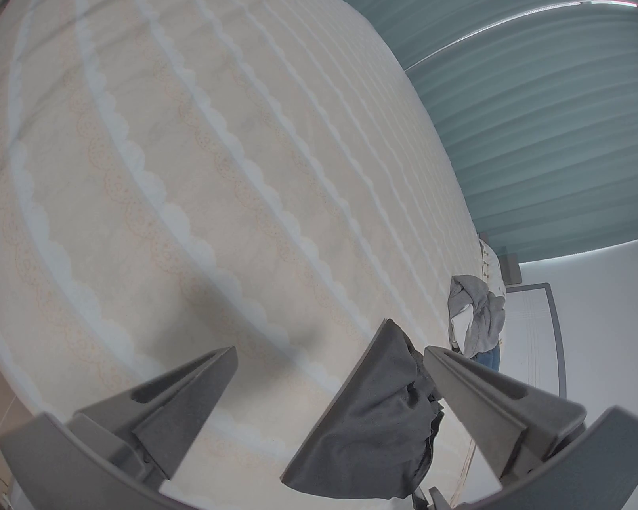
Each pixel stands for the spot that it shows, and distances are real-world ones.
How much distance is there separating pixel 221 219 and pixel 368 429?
10.26 inches

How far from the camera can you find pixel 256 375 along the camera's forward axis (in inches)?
5.53

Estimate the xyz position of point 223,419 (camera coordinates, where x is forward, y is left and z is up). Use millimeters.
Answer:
(115, 69, -117)

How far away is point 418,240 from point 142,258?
407 mm

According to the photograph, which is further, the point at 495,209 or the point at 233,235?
the point at 495,209

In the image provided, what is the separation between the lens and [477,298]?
0.461m

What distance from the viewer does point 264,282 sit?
160mm

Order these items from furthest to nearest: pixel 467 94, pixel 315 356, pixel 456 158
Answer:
pixel 456 158
pixel 467 94
pixel 315 356

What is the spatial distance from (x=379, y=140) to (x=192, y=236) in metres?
0.353

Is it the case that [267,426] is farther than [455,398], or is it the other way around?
[267,426]

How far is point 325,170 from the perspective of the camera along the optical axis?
230mm

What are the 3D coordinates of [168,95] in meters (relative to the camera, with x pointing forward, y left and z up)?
(0.120, 0.127, 0.131)

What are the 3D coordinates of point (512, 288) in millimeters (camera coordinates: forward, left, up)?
(1123, -1407, -249)

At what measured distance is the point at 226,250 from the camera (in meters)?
0.144

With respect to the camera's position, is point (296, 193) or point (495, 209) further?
point (495, 209)

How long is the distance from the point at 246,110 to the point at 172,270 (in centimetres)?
16.1

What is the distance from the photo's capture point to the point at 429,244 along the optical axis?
0.416 meters

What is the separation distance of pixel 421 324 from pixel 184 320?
13.94 inches

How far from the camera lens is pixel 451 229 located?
0.603 meters

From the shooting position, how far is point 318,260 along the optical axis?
7.91 inches

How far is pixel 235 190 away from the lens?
155 millimetres

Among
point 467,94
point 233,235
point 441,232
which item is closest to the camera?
point 233,235

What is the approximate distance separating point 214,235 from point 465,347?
0.555 meters
